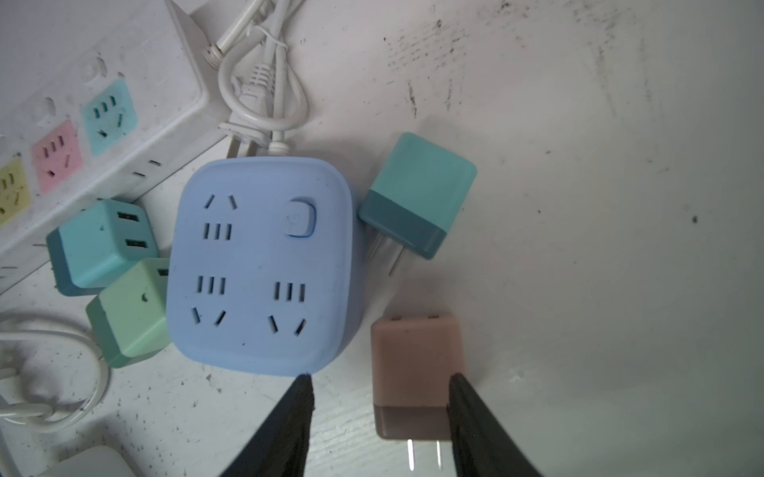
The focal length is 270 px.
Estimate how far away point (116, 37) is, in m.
0.16
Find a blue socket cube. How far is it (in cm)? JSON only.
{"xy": [261, 268], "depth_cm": 12.8}
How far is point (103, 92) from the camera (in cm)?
15.9
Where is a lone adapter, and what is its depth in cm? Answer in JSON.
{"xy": [417, 194], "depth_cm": 12.2}
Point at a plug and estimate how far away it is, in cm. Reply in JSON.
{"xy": [413, 363], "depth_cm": 11.3}
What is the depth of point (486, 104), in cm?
14.6
